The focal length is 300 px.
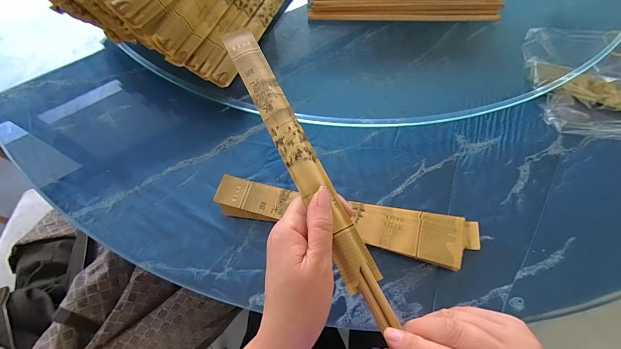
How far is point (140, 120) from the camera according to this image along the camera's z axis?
0.393m

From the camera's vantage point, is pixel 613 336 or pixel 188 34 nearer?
pixel 188 34

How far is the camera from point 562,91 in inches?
14.79

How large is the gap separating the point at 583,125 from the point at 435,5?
0.797 feet

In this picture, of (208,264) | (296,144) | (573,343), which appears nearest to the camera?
(296,144)

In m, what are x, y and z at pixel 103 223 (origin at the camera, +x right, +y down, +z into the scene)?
(-0.233, 0.056, 0.333)

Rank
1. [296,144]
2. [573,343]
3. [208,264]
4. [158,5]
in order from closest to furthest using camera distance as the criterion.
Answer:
[296,144], [208,264], [158,5], [573,343]

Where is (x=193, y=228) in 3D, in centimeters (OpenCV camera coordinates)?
(-13.2, 6.1, 33.2)

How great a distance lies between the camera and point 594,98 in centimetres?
37.4

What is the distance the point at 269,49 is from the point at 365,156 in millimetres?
190

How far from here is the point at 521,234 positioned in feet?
1.055

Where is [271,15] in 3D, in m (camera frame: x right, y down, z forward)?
(-0.054, -0.217, 0.405)

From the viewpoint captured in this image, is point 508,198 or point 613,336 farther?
point 613,336

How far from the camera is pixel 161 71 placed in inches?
14.95

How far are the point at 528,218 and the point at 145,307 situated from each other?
57.6 centimetres

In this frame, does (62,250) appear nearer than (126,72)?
No

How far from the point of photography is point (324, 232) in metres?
0.215

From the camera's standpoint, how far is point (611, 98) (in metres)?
0.374

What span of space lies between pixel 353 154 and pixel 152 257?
0.256m

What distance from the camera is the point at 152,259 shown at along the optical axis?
1.048ft

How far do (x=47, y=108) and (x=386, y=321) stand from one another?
485 millimetres

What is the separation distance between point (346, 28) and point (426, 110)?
15.5cm

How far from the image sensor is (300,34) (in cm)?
40.3
